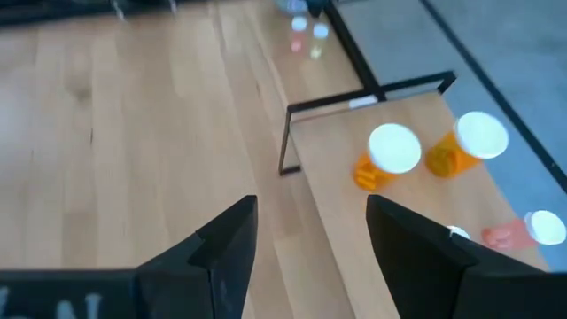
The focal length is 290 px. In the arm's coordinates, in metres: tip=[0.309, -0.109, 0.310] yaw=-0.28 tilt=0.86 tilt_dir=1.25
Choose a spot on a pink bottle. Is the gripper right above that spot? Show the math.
Pink bottle: at (532, 230)
Spot straight below the gripper: (280, 282)
Error right in the image: about 0.203 m
Error up in the image: about 0.024 m
Image right, in the arm's axes = (cos(yaw), sin(yaw)) = (cos(-0.28), sin(-0.28)) = (0.961, -0.276)
Image up, in the arm's axes = (-sin(yaw), cos(yaw)) = (0.276, 0.961)
Move = error right * image right + error up * image up = 0.203 * (0.961, -0.276) + 0.024 * (0.276, 0.961) = (0.202, -0.033) m
New position = tip + move = (0.309, -0.109) + (0.202, -0.033) = (0.511, -0.142) m
Length of the move = sqrt(0.202^2 + (-0.033)^2) = 0.205 m
Lined up (within 0.02 m)? 0.205 >= 0.02, so no
